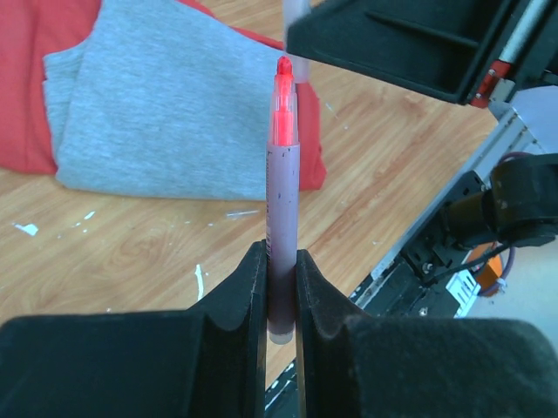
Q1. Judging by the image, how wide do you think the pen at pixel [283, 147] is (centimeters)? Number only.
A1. 1.0

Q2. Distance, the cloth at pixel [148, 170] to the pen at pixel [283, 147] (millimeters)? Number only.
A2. 207

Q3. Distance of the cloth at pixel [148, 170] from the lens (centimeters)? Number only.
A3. 27.9

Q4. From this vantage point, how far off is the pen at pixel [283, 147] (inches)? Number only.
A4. 4.1

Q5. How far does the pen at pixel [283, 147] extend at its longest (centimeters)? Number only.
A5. 10.0

